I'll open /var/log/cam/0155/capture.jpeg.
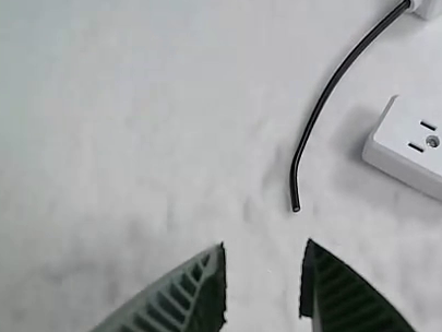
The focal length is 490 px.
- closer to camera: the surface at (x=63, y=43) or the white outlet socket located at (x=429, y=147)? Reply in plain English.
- Weighing the surface at (x=63, y=43) against the white outlet socket located at (x=429, y=147) for camera distance, the nearer is the white outlet socket located at (x=429, y=147).
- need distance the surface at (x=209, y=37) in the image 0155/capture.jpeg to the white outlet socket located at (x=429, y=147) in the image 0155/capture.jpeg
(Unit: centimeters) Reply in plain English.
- Measured in 3D, the distance from the surface at (x=209, y=37) in the image 0155/capture.jpeg to the white outlet socket located at (x=429, y=147) in the image 0155/capture.jpeg is 13.3 centimetres.
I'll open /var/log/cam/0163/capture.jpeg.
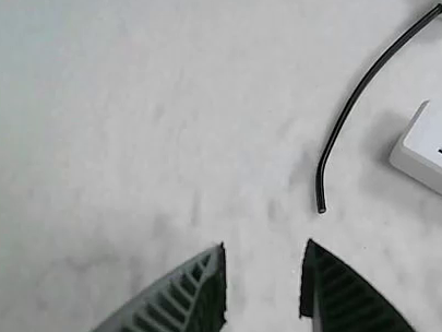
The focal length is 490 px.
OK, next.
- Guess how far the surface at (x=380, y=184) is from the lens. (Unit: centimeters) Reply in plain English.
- The estimated depth of the surface at (x=380, y=184) from the camera is 22.3 centimetres.
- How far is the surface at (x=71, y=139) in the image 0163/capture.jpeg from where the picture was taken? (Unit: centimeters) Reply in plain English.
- Along the camera's viewing axis, the surface at (x=71, y=139) in the image 0163/capture.jpeg is 25.6 centimetres out.
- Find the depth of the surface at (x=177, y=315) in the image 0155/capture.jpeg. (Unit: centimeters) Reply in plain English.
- The z-distance from the camera to the surface at (x=177, y=315) in the image 0155/capture.jpeg is 10.2 centimetres.
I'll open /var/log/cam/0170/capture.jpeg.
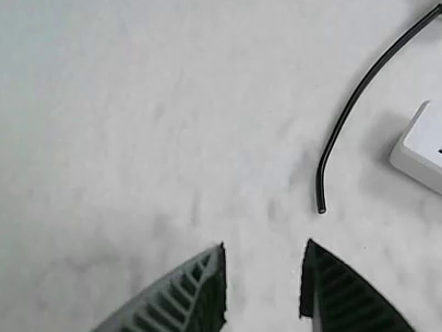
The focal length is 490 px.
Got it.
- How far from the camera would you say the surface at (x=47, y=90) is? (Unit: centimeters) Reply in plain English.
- Seen from the camera, the surface at (x=47, y=90) lies at a depth of 27.3 centimetres.
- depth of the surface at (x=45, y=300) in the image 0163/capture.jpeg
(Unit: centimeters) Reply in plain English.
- The distance between the lens and the surface at (x=45, y=300) in the image 0163/capture.jpeg is 22.1 centimetres.
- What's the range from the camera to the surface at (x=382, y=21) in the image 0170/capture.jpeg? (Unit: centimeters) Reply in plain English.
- From where the picture was taken, the surface at (x=382, y=21) in the image 0170/capture.jpeg is about 26.4 centimetres away.
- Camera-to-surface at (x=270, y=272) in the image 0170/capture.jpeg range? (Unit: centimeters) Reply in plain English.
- The surface at (x=270, y=272) in the image 0170/capture.jpeg is at a depth of 21.2 centimetres.
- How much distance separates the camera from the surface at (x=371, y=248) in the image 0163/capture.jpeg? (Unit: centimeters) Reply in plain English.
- Measured from the camera, the surface at (x=371, y=248) in the image 0163/capture.jpeg is 21.1 centimetres away.
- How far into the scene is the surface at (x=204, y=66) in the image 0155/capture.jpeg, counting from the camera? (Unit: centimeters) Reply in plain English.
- Relative to the camera, the surface at (x=204, y=66) in the image 0155/capture.jpeg sits at a depth of 26.5 centimetres.
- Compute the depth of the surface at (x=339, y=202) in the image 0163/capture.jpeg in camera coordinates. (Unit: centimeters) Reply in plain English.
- Looking through the camera, the surface at (x=339, y=202) in the image 0163/capture.jpeg is about 22.2 centimetres away.
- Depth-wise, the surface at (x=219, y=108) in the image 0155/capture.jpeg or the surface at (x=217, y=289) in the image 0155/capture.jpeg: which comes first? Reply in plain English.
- Comparing how far the surface at (x=219, y=108) in the image 0155/capture.jpeg and the surface at (x=217, y=289) in the image 0155/capture.jpeg are from the camera, the nearer is the surface at (x=217, y=289) in the image 0155/capture.jpeg.
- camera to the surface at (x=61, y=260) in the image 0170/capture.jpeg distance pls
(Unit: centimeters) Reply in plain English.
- In camera coordinates, the surface at (x=61, y=260) in the image 0170/capture.jpeg has a depth of 22.8 centimetres.
